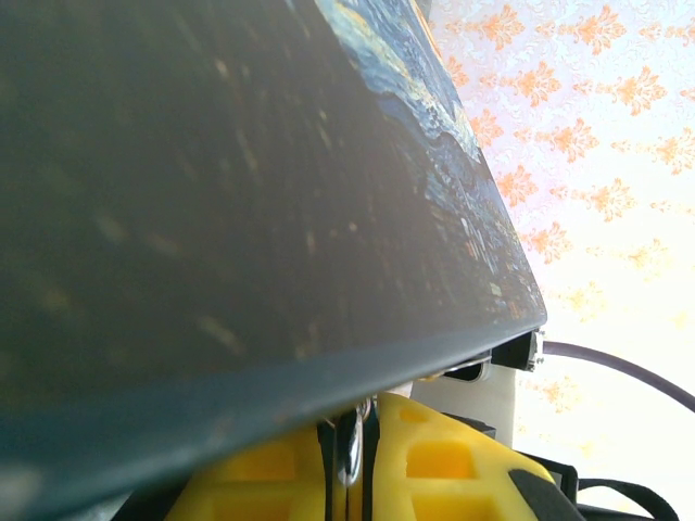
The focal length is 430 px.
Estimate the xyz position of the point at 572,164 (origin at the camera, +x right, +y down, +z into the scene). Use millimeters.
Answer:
(316, -133, 582)

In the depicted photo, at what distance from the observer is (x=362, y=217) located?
2.81 inches

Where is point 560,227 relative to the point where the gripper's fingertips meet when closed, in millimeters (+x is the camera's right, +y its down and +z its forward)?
(305, -82, 500)

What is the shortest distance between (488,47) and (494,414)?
569mm

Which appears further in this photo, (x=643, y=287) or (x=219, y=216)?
(x=643, y=287)

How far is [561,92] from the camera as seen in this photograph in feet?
1.895

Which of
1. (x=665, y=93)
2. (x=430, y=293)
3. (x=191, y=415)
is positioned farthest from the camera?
(x=665, y=93)

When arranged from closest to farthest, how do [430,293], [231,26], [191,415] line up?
[191,415] → [231,26] → [430,293]

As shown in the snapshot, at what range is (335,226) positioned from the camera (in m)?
0.065

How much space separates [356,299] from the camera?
6.3 centimetres

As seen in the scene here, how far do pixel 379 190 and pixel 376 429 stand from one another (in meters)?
0.043

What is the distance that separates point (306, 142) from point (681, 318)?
0.673 metres

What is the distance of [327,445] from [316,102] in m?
0.057

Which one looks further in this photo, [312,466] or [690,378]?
[690,378]

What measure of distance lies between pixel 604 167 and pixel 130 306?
660mm

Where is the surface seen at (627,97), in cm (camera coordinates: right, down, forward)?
(37.2, -21.5, 55.2)

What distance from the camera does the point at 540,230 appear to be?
60.4 centimetres

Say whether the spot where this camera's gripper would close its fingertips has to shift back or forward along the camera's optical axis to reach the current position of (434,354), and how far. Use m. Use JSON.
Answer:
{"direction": "back", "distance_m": 0.019}

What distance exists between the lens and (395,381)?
0.209ft

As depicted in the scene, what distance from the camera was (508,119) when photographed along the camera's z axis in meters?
0.604

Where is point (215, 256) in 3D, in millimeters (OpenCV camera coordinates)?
(-14, -1, 47)

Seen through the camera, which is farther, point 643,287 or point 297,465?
point 643,287

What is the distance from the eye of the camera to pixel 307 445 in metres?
0.070

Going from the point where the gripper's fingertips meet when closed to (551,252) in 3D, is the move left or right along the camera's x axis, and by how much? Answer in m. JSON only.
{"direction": "right", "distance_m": 0.294}

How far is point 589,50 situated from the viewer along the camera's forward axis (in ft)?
1.842

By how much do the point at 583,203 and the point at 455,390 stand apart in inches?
19.07

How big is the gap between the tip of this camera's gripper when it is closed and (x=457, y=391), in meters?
0.131
